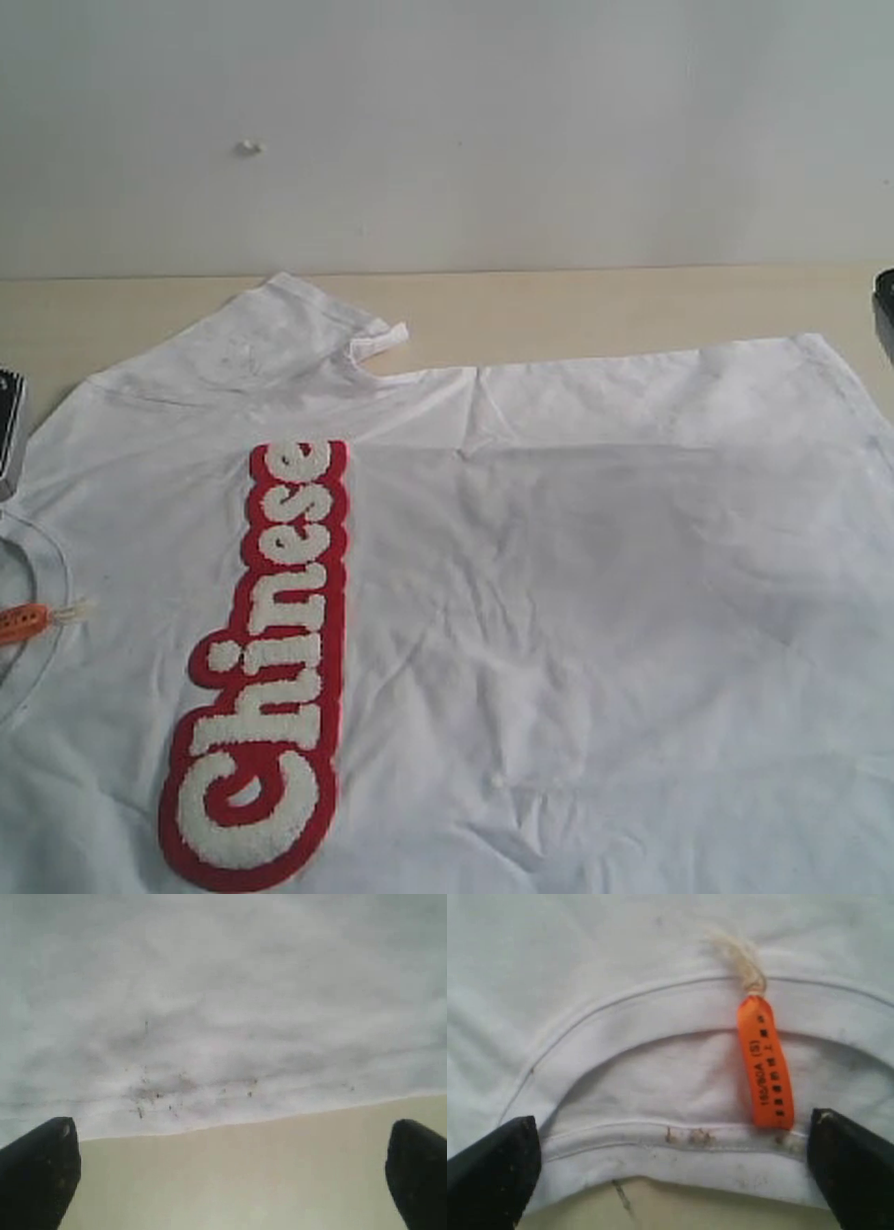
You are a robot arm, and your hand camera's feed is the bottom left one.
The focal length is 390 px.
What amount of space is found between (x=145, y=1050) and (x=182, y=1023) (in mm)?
20

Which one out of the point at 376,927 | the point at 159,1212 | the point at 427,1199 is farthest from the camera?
the point at 159,1212

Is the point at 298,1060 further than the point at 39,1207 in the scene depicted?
Yes

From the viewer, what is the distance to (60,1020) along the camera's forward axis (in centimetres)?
16.2

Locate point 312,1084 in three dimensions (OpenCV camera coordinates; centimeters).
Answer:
(3.8, 0.9, 16.7)

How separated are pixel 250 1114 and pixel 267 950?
0.234 feet

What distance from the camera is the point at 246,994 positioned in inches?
6.06

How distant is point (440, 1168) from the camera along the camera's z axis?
94 mm

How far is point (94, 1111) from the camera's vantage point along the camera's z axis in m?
0.176

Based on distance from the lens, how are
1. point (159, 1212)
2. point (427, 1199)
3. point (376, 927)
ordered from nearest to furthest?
point (427, 1199), point (376, 927), point (159, 1212)

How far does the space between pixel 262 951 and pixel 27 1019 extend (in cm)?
9.9

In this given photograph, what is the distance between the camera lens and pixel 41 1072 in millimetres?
171

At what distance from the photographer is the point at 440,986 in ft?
0.492

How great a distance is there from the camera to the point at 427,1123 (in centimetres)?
17.2

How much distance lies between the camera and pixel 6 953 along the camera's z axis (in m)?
0.152

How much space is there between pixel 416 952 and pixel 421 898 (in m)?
0.019

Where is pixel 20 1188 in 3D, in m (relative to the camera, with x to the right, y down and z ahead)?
(-0.046, 0.028, 0.093)

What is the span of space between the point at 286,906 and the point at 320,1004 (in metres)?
0.040

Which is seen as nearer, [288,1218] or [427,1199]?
[427,1199]

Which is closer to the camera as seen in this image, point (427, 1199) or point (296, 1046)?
point (427, 1199)

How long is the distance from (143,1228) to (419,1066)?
0.488 feet

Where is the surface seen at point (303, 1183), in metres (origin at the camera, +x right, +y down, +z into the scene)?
(0.037, 0.056, 0.186)

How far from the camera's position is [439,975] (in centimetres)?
14.8
